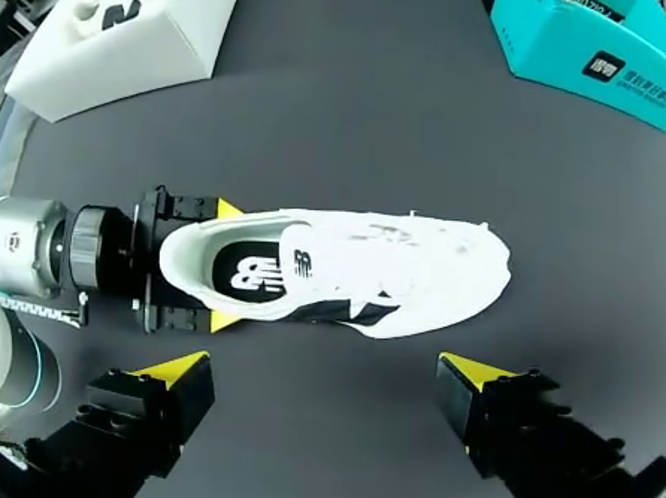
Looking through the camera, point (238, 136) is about 0.34 m away.
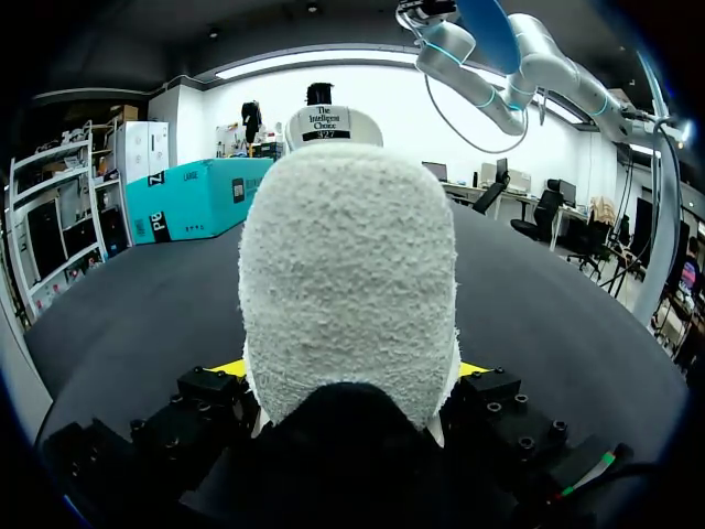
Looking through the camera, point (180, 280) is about 0.24 m away.
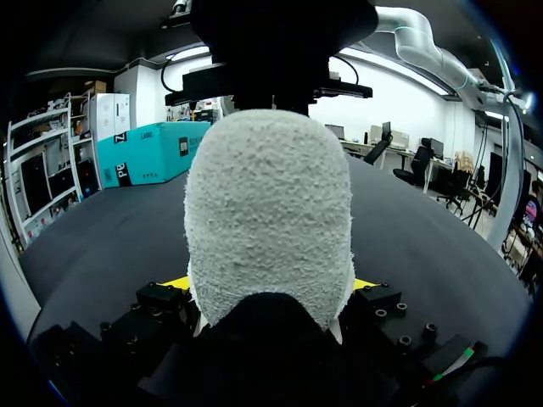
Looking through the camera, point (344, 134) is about 2.89 m away.
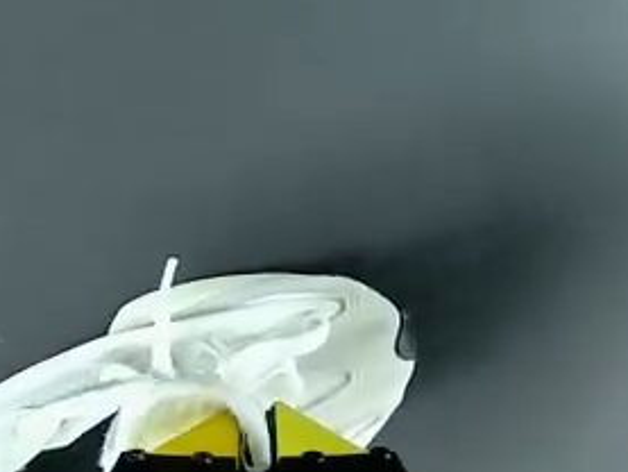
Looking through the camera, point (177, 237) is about 0.21 m away.
